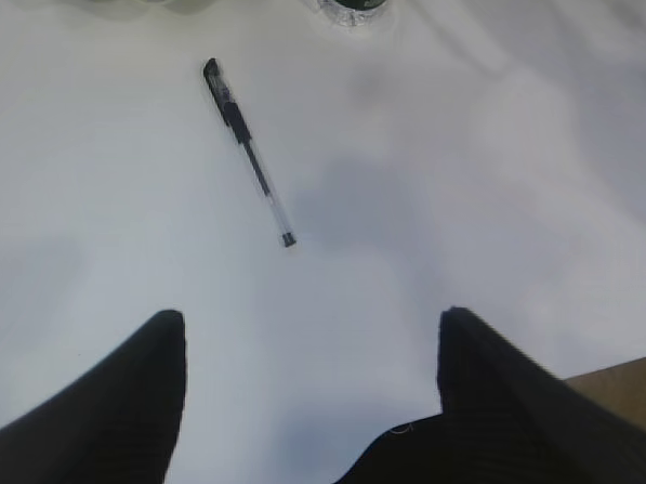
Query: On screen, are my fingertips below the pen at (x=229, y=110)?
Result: Yes.
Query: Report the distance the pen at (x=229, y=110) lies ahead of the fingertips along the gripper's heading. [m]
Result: 0.285 meters or so.
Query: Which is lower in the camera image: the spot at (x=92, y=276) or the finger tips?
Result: In the camera image, the finger tips appear lower than the spot at (x=92, y=276).
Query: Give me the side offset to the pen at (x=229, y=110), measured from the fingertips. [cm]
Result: Just about 5.8 centimeters to the left.
